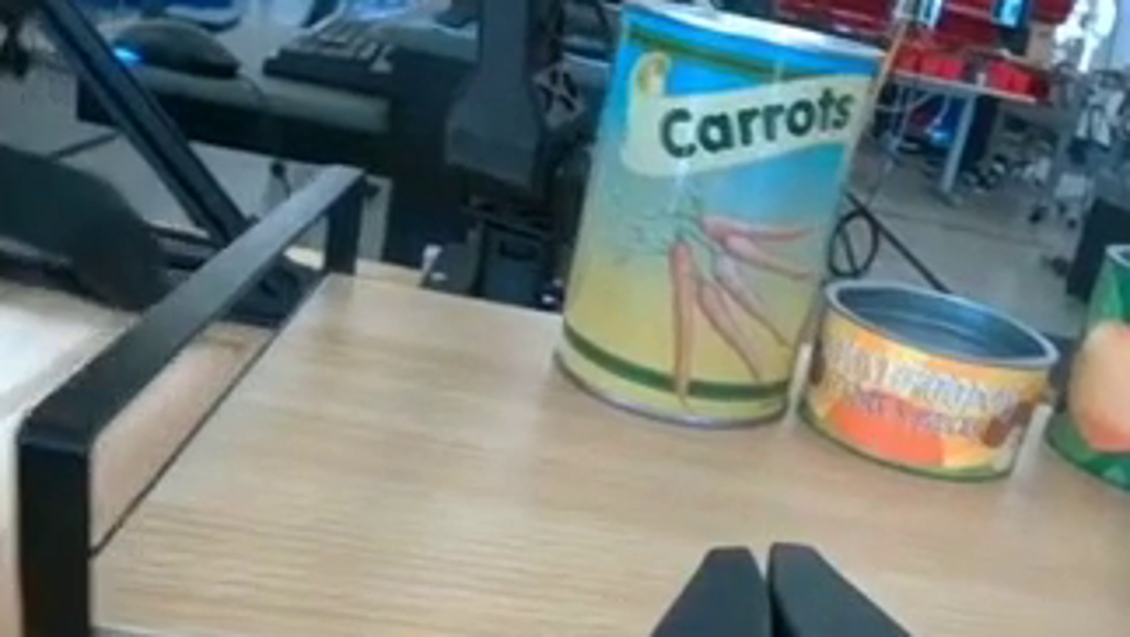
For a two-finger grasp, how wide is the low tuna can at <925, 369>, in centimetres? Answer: approx. 6.2 cm
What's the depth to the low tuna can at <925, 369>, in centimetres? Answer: approx. 31.0 cm
